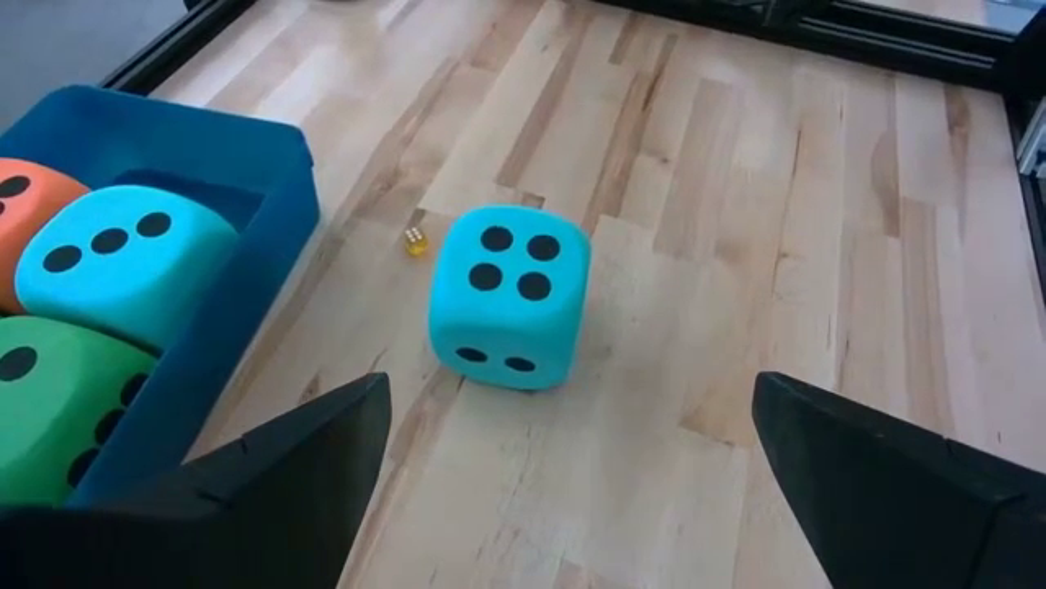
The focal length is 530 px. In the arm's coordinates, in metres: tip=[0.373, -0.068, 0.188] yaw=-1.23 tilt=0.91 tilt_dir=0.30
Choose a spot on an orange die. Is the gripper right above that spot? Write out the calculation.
Orange die: at (38, 188)
Where the gripper would land: (530, 537)
Offset right in the picture: about -0.275 m
Offset up in the picture: about 0.164 m
Picture right, in the arm's axes = (cos(yaw), sin(yaw)) = (cos(-1.23), sin(-1.23)) = (0.334, -0.942)
Picture up, in the arm's axes = (-sin(yaw), cos(yaw)) = (0.942, 0.334)
Move = offset right * picture right + offset up * picture up = -0.275 * (0.334, -0.942) + 0.164 * (0.942, 0.334) = (0.063, 0.314) m
Goal = tip + move = (0.373, -0.068) + (0.063, 0.314) = (0.436, 0.246) m
Length of the move = sqrt(0.063^2 + 0.314^2) = 0.320 m
Lined up (within 0.02 m)? 0.320 >= 0.02, so no
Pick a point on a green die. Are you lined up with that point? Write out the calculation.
Green die: at (74, 373)
Where the gripper would land: (530, 537)
Offset right in the picture: about -0.210 m
Offset up in the picture: about 0.055 m
Picture right, in the arm's axes = (cos(yaw), sin(yaw)) = (cos(-1.23), sin(-1.23)) = (0.334, -0.942)
Picture up, in the arm's axes = (-sin(yaw), cos(yaw)) = (0.942, 0.334)
Move = offset right * picture right + offset up * picture up = -0.210 * (0.334, -0.942) + 0.055 * (0.942, 0.334) = (-0.018, 0.216) m
Goal = tip + move = (0.373, -0.068) + (-0.018, 0.216) = (0.355, 0.148) m
Length of the move = sqrt((-0.018)^2 + 0.216^2) = 0.217 m
Lined up (within 0.02 m)? 0.217 >= 0.02, so no
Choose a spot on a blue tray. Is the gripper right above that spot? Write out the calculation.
Blue tray: at (115, 138)
Where the gripper would land: (530, 537)
Offset right in the picture: about -0.305 m
Offset up in the picture: about 0.263 m
Picture right, in the arm's axes = (cos(yaw), sin(yaw)) = (cos(-1.23), sin(-1.23)) = (0.334, -0.942)
Picture up, in the arm's axes = (-sin(yaw), cos(yaw)) = (0.942, 0.334)
Move = offset right * picture right + offset up * picture up = -0.305 * (0.334, -0.942) + 0.263 * (0.942, 0.334) = (0.146, 0.375) m
Goal = tip + move = (0.373, -0.068) + (0.146, 0.375) = (0.519, 0.307) m
Length of the move = sqrt(0.146^2 + 0.375^2) = 0.402 m
Lined up (within 0.02 m)? 0.402 >= 0.02, so no
